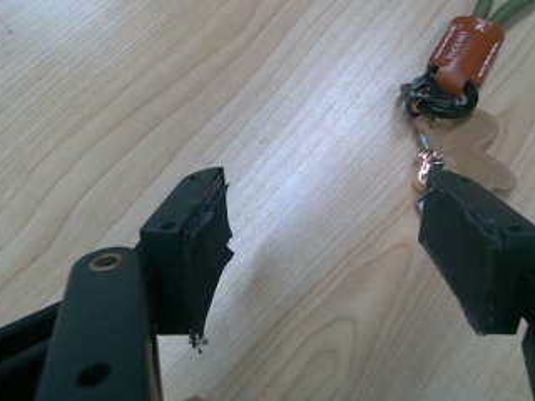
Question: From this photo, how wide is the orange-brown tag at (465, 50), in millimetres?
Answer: That'd be about 25 mm.

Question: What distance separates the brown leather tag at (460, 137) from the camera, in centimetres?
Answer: It's about 16.2 cm away.

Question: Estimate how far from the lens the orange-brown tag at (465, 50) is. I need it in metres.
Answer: It's about 0.162 m away.

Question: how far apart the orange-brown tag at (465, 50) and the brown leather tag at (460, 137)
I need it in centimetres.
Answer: The distance is about 3.9 cm.

